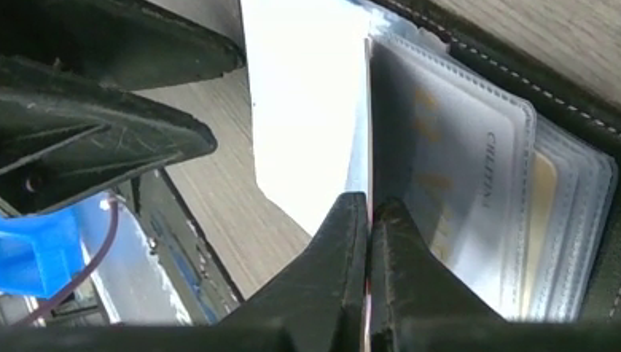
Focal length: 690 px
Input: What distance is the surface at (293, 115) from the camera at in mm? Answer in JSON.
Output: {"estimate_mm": 213}
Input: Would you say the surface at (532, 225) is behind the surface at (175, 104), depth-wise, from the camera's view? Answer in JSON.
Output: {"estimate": false}
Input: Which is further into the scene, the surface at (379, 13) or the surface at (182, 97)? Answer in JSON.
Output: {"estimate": "surface at (182, 97)"}
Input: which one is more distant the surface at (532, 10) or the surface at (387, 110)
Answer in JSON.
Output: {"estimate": "surface at (387, 110)"}
